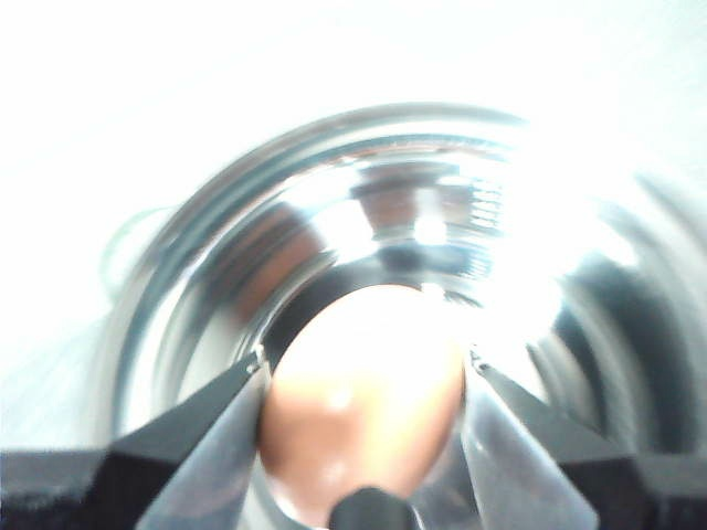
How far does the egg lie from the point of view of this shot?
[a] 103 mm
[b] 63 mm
[a] 103 mm
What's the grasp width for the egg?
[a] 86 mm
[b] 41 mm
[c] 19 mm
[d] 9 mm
[b] 41 mm
